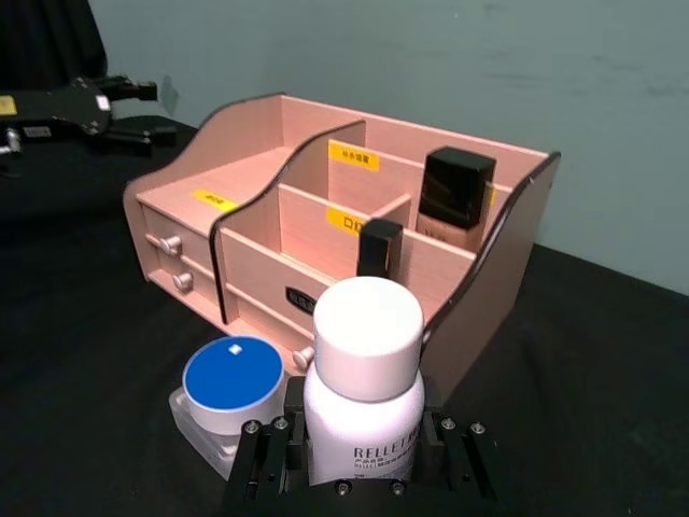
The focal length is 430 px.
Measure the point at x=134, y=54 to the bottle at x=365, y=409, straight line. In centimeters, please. 94.2cm
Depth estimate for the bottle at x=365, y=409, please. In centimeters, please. I'd estimate 12.8cm.
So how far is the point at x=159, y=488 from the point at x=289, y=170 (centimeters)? Looks like 22.2cm.
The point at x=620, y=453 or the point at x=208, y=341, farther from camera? It would be the point at x=208, y=341.
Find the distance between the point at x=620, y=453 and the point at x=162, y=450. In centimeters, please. They're about 27.5cm apart.
